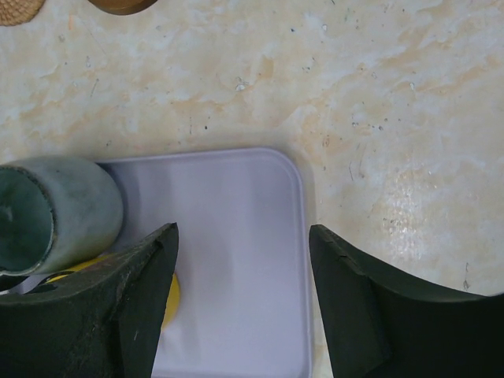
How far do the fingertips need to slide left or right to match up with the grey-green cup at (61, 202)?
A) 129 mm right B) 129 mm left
B
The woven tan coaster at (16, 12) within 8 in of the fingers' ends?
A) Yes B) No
B
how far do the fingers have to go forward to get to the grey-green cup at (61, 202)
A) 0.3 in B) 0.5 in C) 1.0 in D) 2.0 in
D
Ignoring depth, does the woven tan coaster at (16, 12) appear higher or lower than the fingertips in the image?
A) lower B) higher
B
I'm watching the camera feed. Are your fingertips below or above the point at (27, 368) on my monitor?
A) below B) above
B
